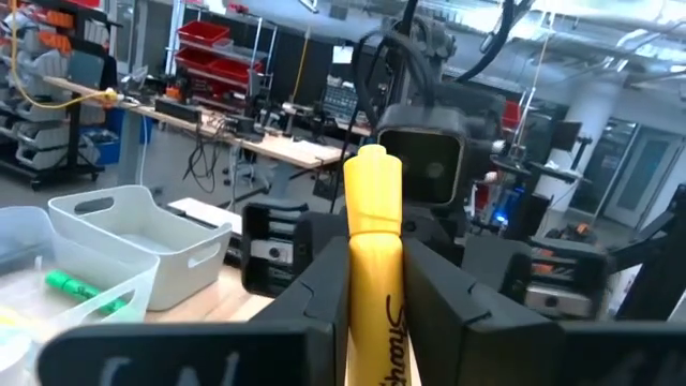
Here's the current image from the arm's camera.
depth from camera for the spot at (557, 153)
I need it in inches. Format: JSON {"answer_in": 133.3}
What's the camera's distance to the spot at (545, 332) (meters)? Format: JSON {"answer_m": 0.039}
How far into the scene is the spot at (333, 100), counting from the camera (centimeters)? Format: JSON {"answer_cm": 404.8}
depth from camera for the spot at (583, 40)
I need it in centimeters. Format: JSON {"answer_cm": 397.3}
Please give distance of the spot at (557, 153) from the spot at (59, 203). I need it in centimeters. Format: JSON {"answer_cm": 386.0}
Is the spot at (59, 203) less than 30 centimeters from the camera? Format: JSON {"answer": false}
